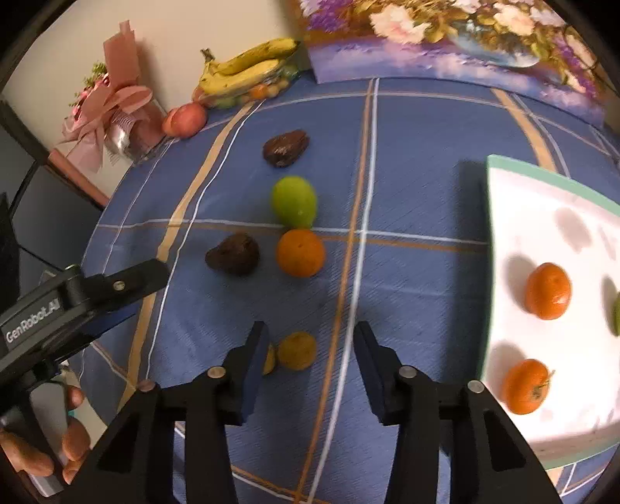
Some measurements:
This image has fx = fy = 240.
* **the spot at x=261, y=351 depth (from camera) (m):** 0.10
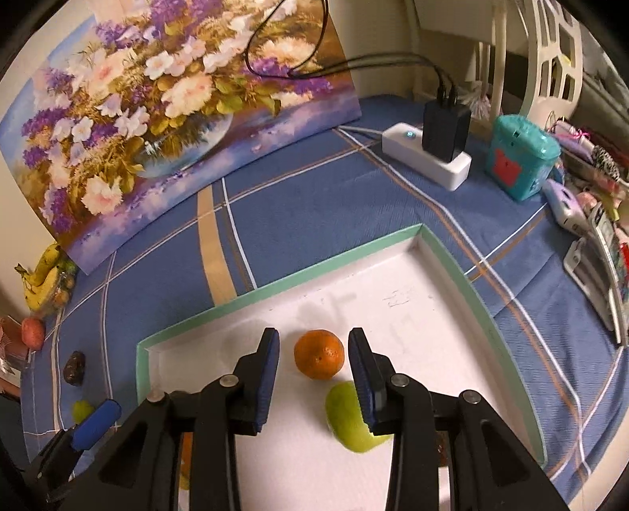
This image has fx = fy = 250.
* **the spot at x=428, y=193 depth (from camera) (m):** 0.24
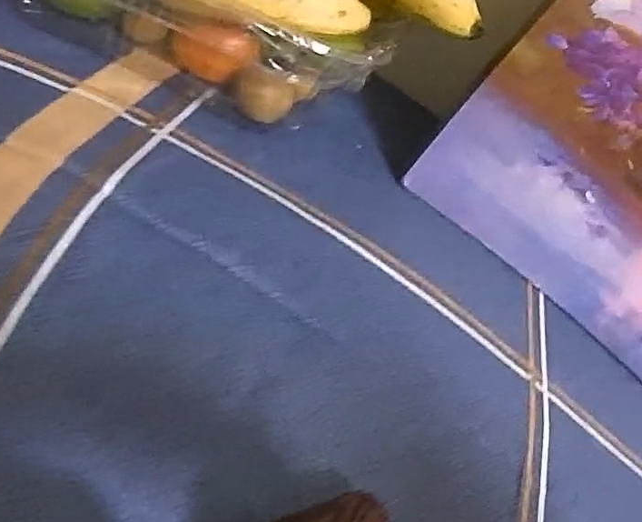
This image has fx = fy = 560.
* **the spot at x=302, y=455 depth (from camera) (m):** 0.16
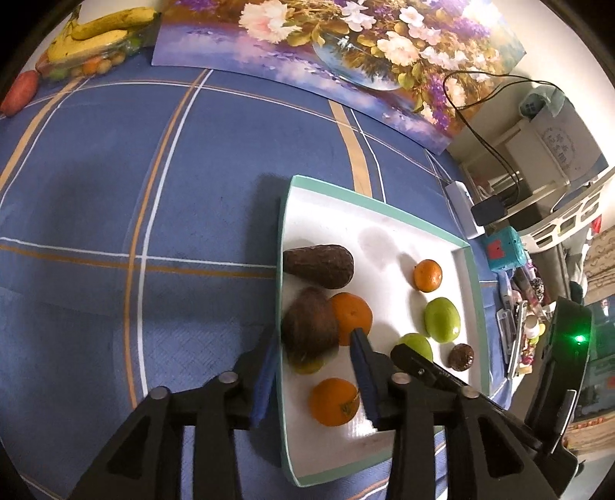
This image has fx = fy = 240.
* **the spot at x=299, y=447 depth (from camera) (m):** 0.14
